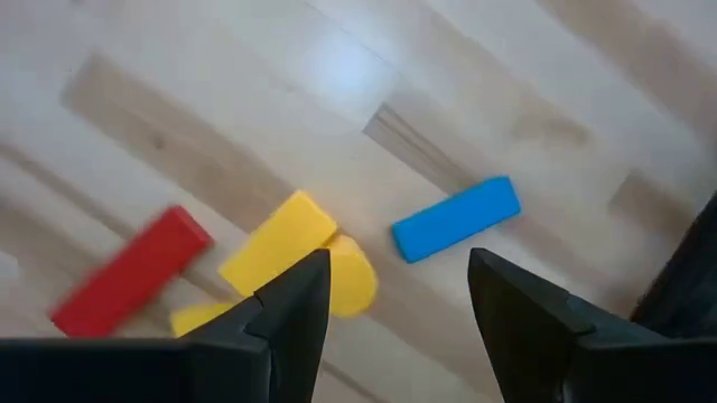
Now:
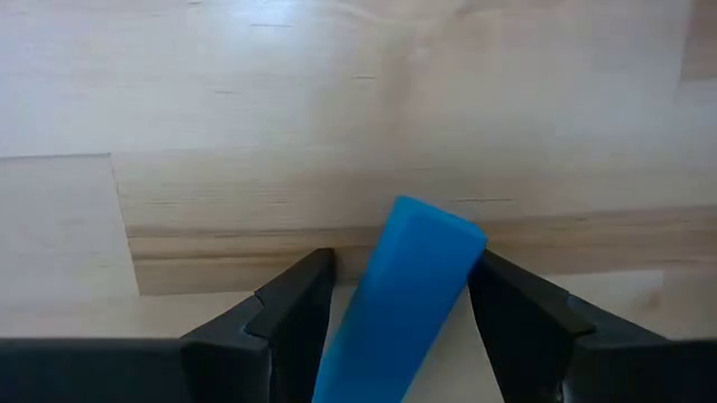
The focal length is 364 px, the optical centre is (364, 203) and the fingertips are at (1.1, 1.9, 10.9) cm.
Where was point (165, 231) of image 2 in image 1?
[395, 114]
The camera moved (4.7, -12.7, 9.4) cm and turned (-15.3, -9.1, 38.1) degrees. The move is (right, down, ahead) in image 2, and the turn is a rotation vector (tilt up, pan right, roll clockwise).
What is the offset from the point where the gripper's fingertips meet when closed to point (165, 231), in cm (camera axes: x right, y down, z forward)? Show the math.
Same point in image 1: (395, 114)
Lens distortion: small
Without the rotation = (395, 114) rotated by (15.3, 9.1, -38.1) degrees = (353, -14)
Shift in y = -14 − 231 = -245 px
Pixels from centre = -14 − 203 = -217 px
Depth = (focal length × move down − pixels from centre × move ahead) ÷ shift = (364 × (-12.7) − (-217) × 9.4) ÷ (-245) = (-4622.8 − (-2039.8)) ÷ (-245) = -2583 ÷ (-245) = 10.5 cm
Right of the camera = (x − centre x) × depth ÷ focal length = (165 − 364) × 10.5 ÷ 364 = -5.7 cm
Down from the camera = (y − centre y) × depth ÷ focal length = (231 − 203) × 10.5 ÷ 364 = 0.8 cm
From the fingertips = (right, down, depth) − fingertips = (-5.7, 0.8, 10.5) − (1.1, 1.9, 10.9) = (-6.8, -1.1, -0.4) cm
If I closed now, would that point be between the fingertips? no
